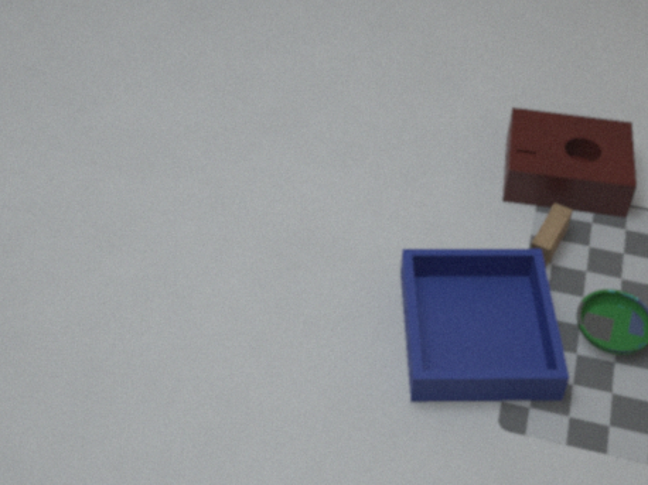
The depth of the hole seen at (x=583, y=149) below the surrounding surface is 2.4 cm.
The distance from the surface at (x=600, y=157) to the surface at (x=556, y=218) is 8.1 cm.
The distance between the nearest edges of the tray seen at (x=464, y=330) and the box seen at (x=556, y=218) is 0.8 cm.
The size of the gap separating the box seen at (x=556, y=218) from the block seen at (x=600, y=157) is 1.9 cm.
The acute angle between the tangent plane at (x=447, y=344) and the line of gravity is 90 deg.
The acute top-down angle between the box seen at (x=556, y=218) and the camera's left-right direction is 60 deg.
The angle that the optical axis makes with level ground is 47 deg.
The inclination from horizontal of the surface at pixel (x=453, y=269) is 89 deg.
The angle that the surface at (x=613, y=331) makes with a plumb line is 90 deg.
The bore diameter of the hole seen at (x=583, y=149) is 3.4 cm.
